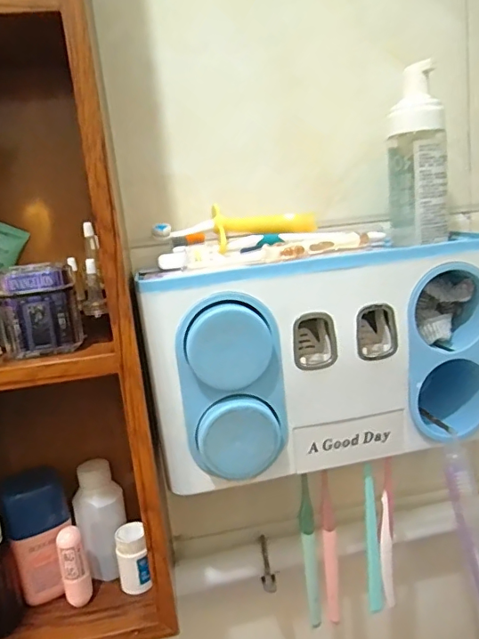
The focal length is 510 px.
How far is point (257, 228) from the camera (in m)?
0.417
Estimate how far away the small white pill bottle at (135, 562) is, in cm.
43.9
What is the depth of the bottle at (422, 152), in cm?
42.8
